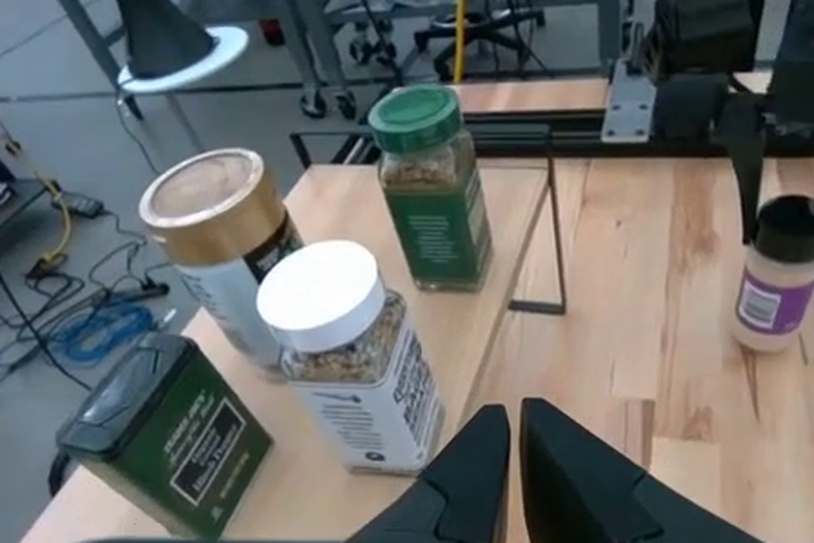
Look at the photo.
1. Gust hitting the tan cylinder near (215, 217) on its centre-facing side: would it move left or right in the photo?
left
2. Told to pick the object farther left in the photo, which should the robot choose: the white-lidded jar near (357, 369) or the tan cylinder near (215, 217)?
the tan cylinder
